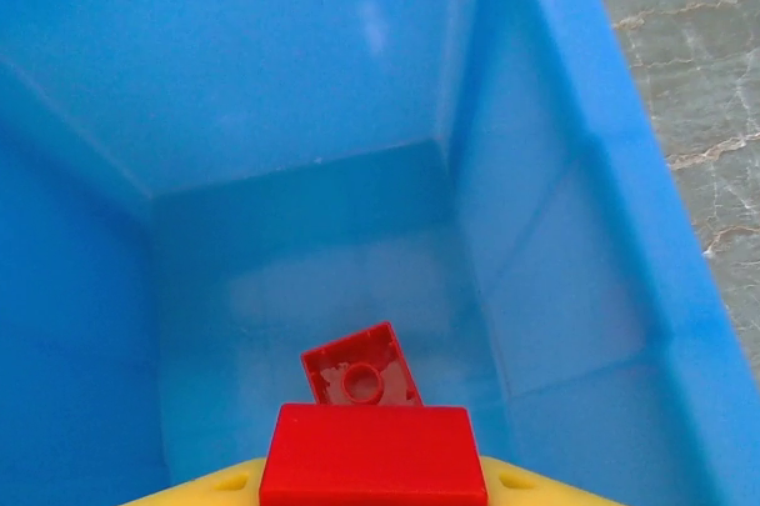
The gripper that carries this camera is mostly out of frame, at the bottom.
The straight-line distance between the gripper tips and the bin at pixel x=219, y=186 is 0.151 metres.
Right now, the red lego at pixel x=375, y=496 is 0.028 metres from the gripper tips.
